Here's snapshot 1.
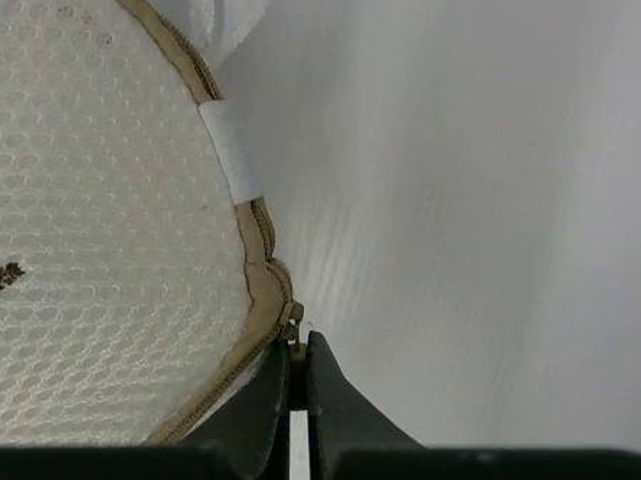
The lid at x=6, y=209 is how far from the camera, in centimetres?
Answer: Around 11.6 cm.
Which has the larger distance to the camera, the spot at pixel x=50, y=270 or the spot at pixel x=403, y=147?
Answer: The spot at pixel x=403, y=147.
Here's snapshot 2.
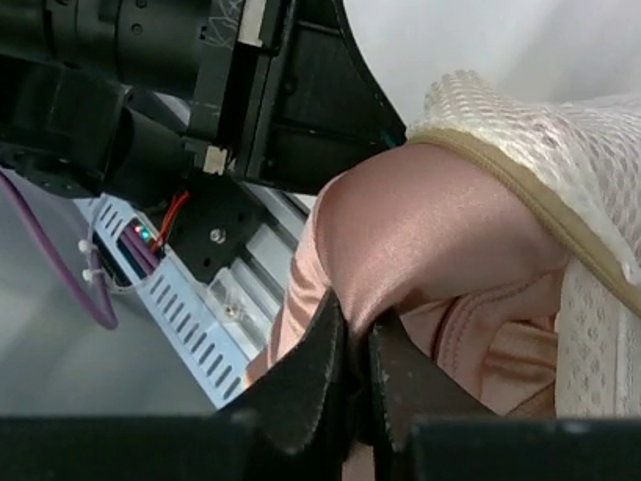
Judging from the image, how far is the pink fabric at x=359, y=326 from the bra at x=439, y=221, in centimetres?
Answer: Around 2.9 cm.
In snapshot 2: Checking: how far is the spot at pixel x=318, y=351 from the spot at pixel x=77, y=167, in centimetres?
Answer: Around 31.1 cm.
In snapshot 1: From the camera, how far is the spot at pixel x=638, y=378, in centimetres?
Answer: Around 26.0 cm.
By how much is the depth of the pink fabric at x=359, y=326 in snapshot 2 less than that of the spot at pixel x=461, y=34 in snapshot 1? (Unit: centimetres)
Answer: 11.2 cm.
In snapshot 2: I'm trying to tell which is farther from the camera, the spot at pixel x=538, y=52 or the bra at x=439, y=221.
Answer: The spot at pixel x=538, y=52.
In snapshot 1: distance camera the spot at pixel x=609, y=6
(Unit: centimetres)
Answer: Around 23.8 cm.
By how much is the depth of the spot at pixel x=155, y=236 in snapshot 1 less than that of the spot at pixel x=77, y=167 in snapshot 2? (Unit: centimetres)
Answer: 25.0 cm.
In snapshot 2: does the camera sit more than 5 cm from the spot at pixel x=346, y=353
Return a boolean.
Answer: True
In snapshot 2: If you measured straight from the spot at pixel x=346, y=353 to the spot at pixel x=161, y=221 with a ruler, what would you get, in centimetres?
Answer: Around 37.0 cm.
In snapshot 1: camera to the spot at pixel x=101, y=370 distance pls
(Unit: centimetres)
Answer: Around 12.1 cm.
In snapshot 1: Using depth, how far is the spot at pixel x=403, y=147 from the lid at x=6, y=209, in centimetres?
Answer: Around 15.8 cm.
